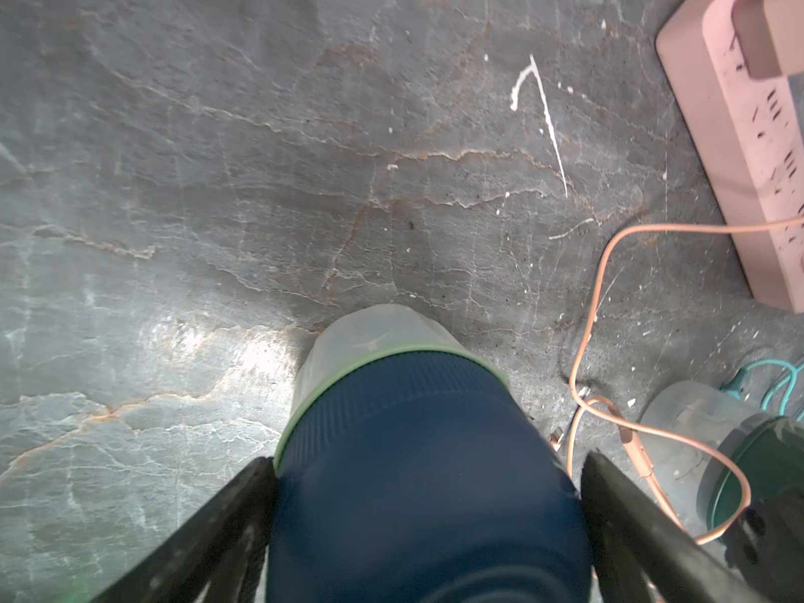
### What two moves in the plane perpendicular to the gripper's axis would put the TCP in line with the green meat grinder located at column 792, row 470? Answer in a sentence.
Aligning the claw with the green meat grinder located at column 792, row 470 in the tool frame takes 8.0 inches to the right and 3.3 inches down.

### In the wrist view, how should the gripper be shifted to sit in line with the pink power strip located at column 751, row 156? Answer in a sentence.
The planar move that aligns the end effector with the pink power strip located at column 751, row 156 is 7.4 inches to the right and 2.5 inches up.

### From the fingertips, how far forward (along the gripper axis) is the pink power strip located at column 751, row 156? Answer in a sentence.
Moving straight along its axis, the tool tip reaches the level of the pink power strip located at column 751, row 156 after 5.7 inches.

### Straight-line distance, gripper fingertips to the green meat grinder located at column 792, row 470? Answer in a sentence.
Right now, the green meat grinder located at column 792, row 470 is 9.0 inches from the gripper tips.

